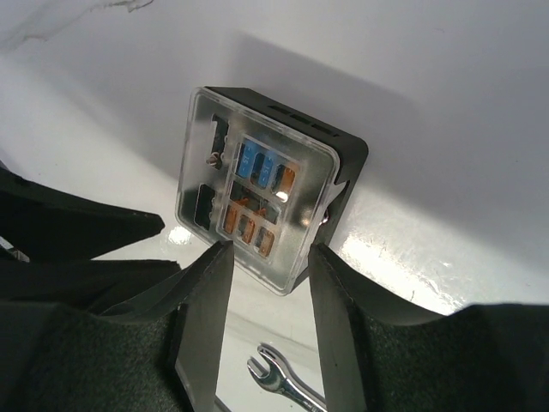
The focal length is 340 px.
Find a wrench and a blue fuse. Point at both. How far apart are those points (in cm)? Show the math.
Wrench: at (279, 379), depth ≈ 24.4 cm
Blue fuse: at (249, 150), depth ≈ 16.5 cm
Difference in the image plane ≈ 15.4 cm
Depth difference = 24.4 - 16.5 = 7.9 cm
Distance = sqrt(difference in the image plane^2 + depth difference^2) = sqrt(15.4^2 + 7.9^2) = 17.3 cm
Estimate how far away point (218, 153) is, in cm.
17.7
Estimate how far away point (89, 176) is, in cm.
33.0
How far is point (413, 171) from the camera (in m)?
0.157
